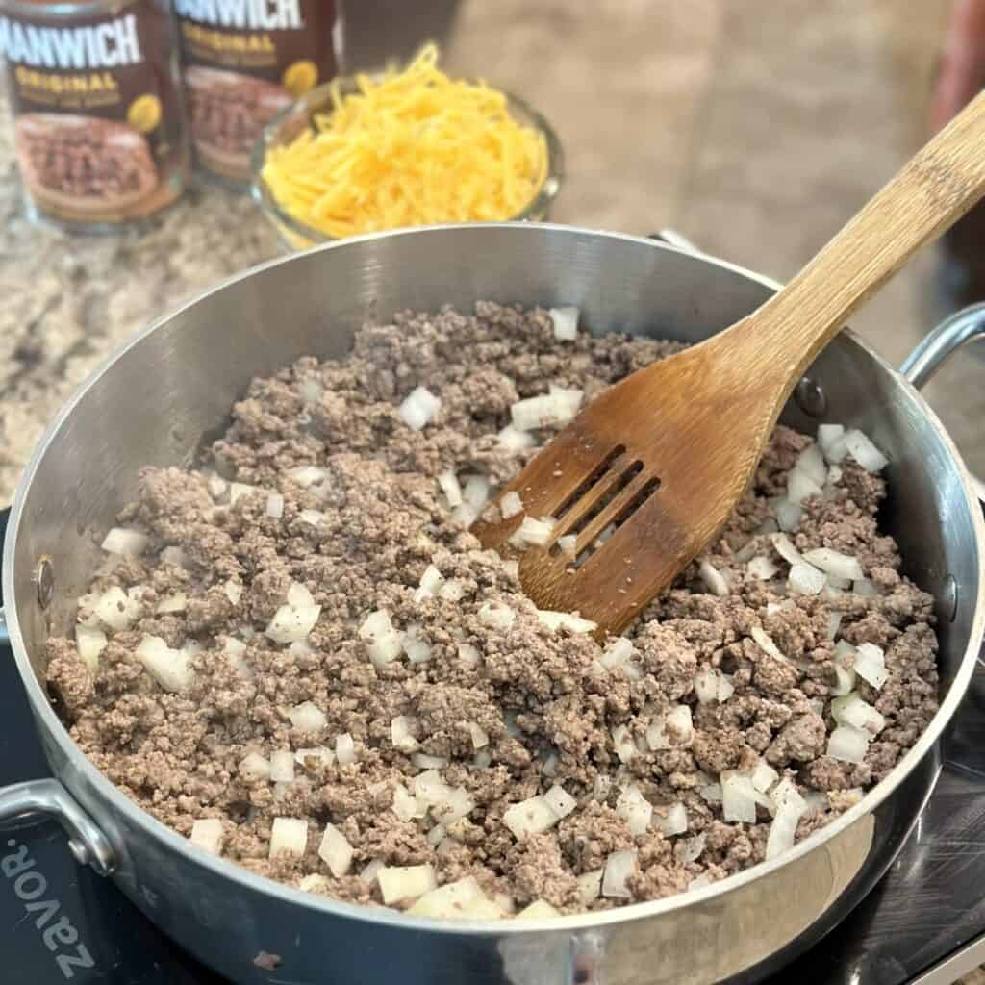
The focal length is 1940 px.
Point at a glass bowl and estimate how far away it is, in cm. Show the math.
Pixel: (324, 104)
Opposite edges: (250, 165), (561, 157)
Apparent size = sqrt((561 - 250)^2 + (165 - 157)^2) = 311 px
Real size ≈ 12.3 cm
Depth = focal length * real size / apparent size = 1940 * 12.3 / 311 = 76.7 cm
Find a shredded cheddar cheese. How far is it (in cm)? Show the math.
Pixel: (408, 155)
Opposite edges: (262, 172), (543, 140)
Apparent size = sqrt((543 - 262)^2 + (172 - 140)^2) = 283 px
Real size ≈ 11.0 cm
Depth = focal length * real size / apparent size = 1940 * 11.0 / 283 = 75.4 cm
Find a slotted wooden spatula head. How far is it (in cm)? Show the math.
Pixel: (638, 485)
Opposite edges: (534, 600), (735, 369)
Apparent size = sqrt((735 - 534)^2 + (600 - 369)^2) = 306 px
Real size ≈ 9.7 cm
Depth = focal length * real size / apparent size = 1940 * 9.7 / 306 = 61.5 cm
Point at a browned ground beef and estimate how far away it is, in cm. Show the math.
Pixel: (510, 662)
Opposite edges: (89, 600), (931, 690)
Apparent size = sqrt((931 - 89)^2 + (690 - 600)^2) = 847 px
Real size ≈ 25.2 cm
Depth = focal length * real size / apparent size = 1940 * 25.2 / 847 = 57.7 cm
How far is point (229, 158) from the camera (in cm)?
81.5
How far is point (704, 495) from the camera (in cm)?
60.7
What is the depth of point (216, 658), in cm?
57.8
